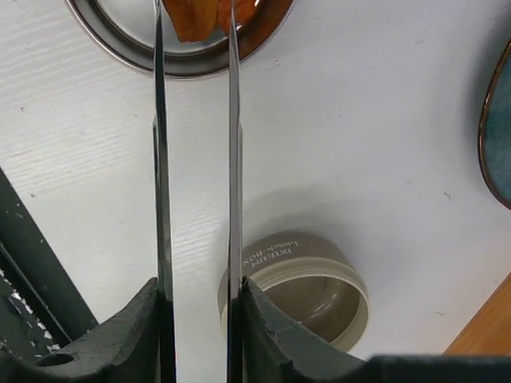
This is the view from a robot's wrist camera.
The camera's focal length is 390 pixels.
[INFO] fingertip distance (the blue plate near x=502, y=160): 24.8 centimeters
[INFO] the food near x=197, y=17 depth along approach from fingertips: 13.1 centimeters
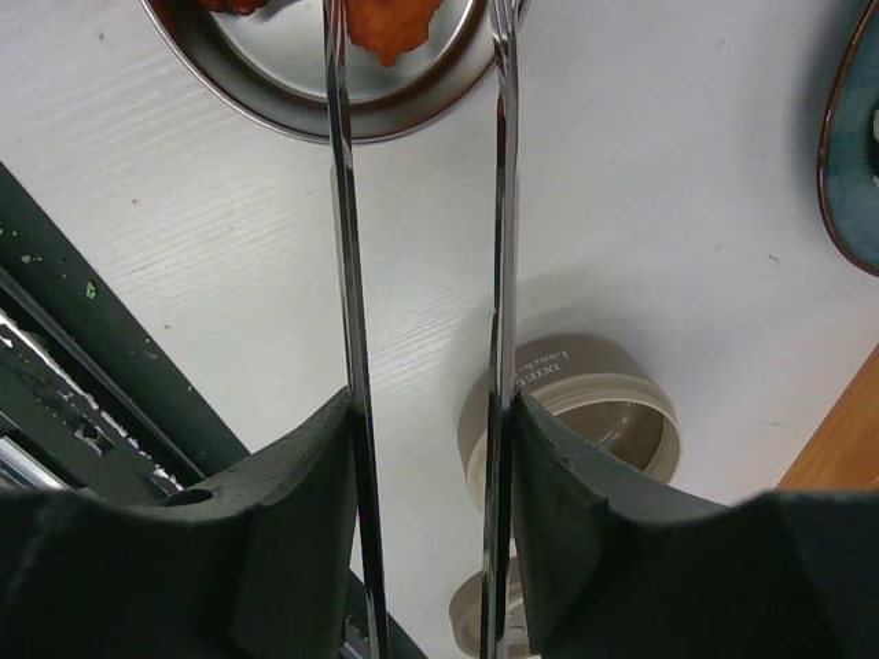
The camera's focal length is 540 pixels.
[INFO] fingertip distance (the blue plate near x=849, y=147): 22.7 centimeters
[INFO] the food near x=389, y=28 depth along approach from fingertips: 10.7 centimeters
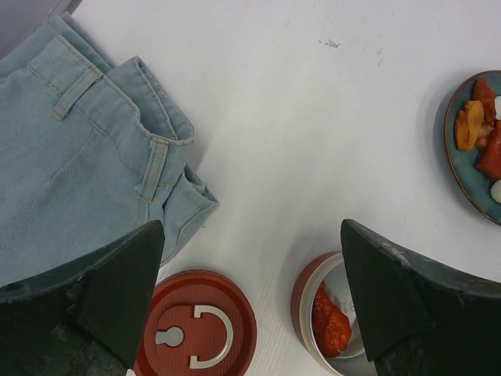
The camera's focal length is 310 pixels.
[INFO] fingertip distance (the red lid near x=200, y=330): 17.5 centimeters
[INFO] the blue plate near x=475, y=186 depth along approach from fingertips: 15.4 centimeters
